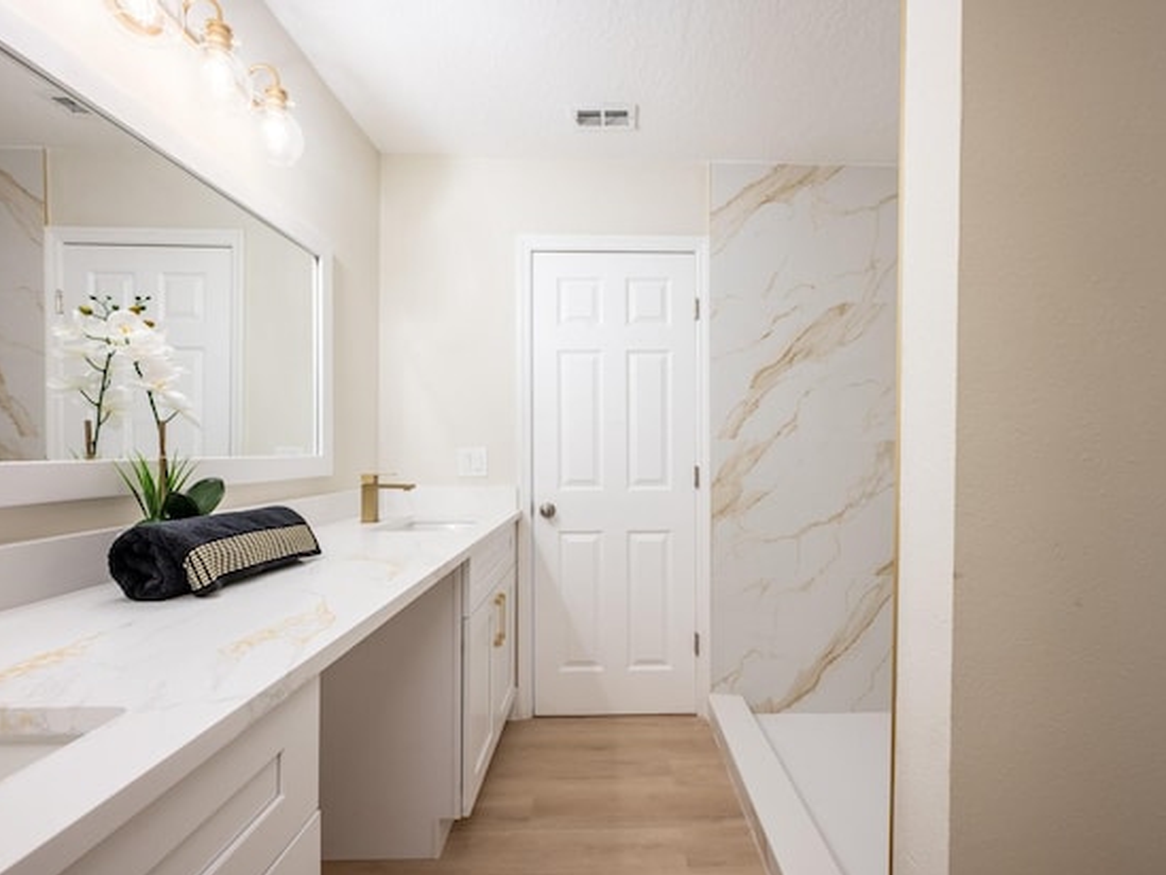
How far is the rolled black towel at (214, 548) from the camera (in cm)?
102.1
